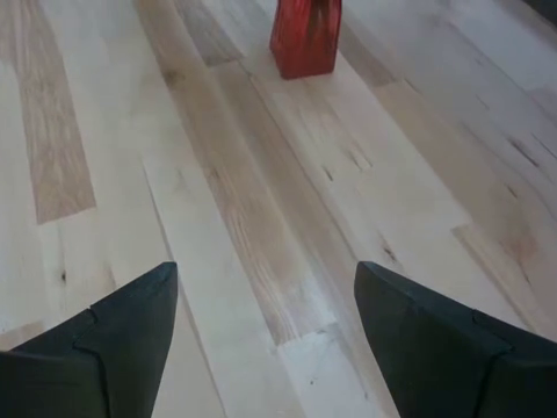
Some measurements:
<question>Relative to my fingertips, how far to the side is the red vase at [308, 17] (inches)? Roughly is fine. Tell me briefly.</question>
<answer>Best guess: 2 inches to the right.</answer>
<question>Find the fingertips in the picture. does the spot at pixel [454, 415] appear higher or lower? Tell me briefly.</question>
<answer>In the picture, the spot at pixel [454, 415] appears lower than the fingertips.</answer>
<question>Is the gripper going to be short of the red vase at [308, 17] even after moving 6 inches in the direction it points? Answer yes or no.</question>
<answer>yes</answer>
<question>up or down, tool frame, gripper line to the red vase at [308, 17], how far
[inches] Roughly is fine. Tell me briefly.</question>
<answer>Roughly 4 inches up.</answer>
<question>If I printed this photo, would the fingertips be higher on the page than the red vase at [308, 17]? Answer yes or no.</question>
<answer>No.</answer>
